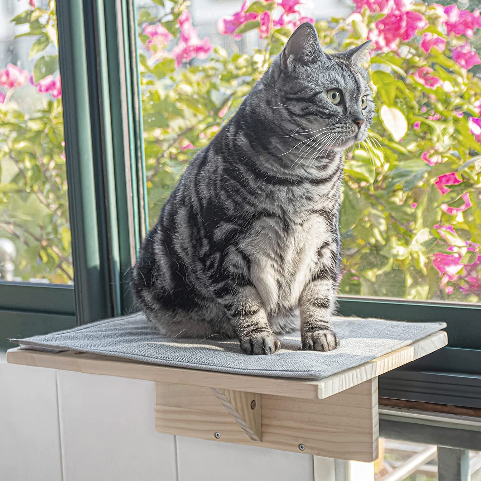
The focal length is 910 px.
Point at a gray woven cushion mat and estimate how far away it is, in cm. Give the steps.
Pixel: (230, 353)
Edges: (15, 340), (442, 326)
Apparent size = sqrt((442 - 15)^2 + (340 - 326)^2) = 427 px
Actual size: about 48.5 cm
Depth = focal length * actual size / apparent size = 910 * 48.5 / 427 = 103.4 cm
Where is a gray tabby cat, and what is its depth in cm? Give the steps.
Pixel: (263, 210)
Edges: (205, 336), (366, 42)
Apparent size = sqrt((366 - 205)^2 + (336 - 42)^2) = 335 px
Actual size: about 38.0 cm
Depth = focal length * actual size / apparent size = 910 * 38.0 / 335 = 103.2 cm
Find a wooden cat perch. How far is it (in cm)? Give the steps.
Pixel: (259, 401)
Edges: (6, 358), (377, 411)
Apparent size = sqrt((377 - 6)^2 + (411 - 358)^2) = 375 px
Actual size: about 42.6 cm
Depth = focal length * actual size / apparent size = 910 * 42.6 / 375 = 103.4 cm
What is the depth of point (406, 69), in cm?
116.8
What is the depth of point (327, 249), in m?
1.060
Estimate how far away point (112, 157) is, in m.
1.303
